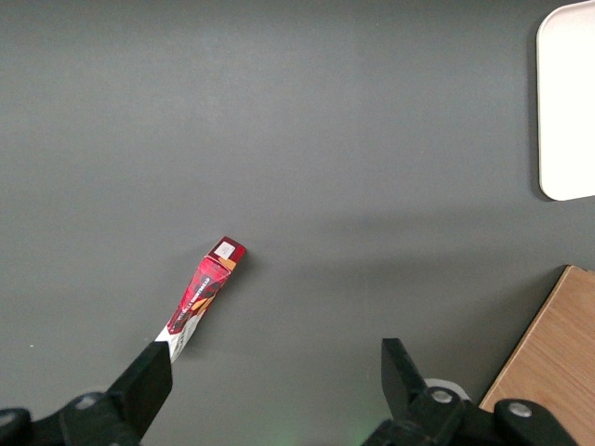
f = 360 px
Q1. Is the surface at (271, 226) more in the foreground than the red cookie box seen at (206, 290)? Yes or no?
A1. no

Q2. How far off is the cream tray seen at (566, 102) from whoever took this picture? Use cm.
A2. 50.9

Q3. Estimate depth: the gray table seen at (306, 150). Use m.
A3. 0.537

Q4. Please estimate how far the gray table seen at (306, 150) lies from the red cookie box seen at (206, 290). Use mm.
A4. 246

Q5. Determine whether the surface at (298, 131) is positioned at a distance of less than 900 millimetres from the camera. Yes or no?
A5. yes

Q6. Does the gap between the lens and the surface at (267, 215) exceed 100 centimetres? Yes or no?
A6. no

